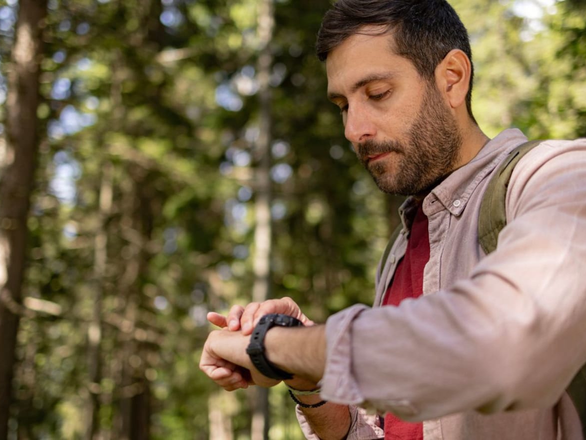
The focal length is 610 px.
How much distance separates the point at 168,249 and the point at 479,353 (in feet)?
66.3

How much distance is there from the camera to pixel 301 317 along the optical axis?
2030 millimetres

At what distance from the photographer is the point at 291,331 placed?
1319 millimetres

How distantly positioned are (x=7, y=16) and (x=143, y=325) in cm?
1075

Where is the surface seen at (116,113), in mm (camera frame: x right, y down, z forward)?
(-4612, -2769, 15582)

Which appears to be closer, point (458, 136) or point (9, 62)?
point (458, 136)

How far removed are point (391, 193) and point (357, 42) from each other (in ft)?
1.69

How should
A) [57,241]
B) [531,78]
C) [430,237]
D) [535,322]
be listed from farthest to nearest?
[57,241] > [531,78] > [430,237] > [535,322]

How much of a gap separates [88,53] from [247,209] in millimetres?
7359

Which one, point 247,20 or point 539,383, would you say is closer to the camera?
point 539,383

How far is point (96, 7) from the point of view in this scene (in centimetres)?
931

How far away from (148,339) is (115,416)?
6041mm

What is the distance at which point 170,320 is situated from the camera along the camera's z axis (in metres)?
17.6

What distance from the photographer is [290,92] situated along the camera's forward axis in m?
14.2

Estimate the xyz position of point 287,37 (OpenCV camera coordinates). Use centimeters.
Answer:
(-15, -435, 1444)

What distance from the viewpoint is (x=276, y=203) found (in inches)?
680

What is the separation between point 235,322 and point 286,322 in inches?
10.8

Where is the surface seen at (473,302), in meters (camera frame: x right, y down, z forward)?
(0.31, 0.14, 1.04)

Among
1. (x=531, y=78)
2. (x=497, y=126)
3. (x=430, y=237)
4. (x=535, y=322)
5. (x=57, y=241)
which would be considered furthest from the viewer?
(x=57, y=241)

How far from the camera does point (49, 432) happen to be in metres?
15.8

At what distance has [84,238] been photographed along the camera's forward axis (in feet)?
56.9

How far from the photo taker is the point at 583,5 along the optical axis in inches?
190

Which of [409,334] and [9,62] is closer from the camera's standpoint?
[409,334]
